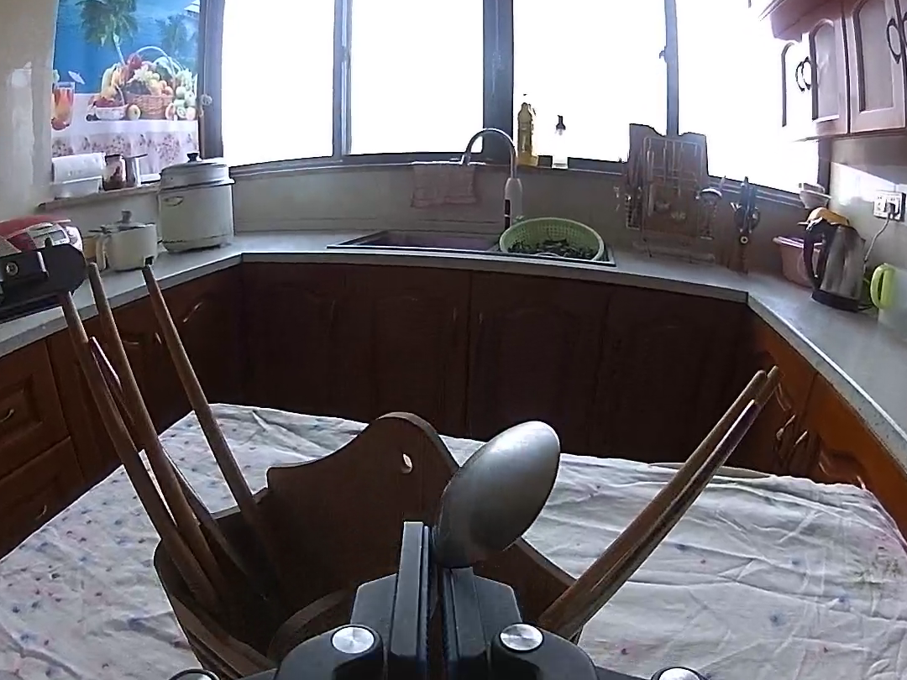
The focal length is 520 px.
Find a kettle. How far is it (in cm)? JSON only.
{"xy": [833, 268], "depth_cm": 100.2}
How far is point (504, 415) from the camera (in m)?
1.41
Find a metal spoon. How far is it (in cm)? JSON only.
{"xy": [497, 492], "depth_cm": 10.4}
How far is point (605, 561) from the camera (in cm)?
13.3
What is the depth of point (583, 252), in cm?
139.9
